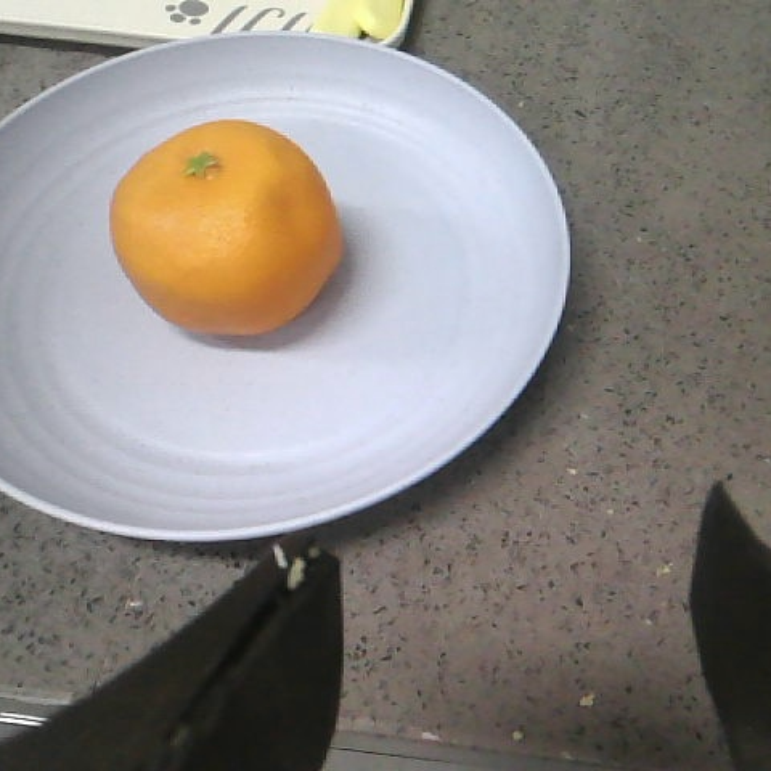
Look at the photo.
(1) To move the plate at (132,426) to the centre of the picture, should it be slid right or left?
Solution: right
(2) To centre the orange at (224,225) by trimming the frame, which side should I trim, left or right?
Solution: right
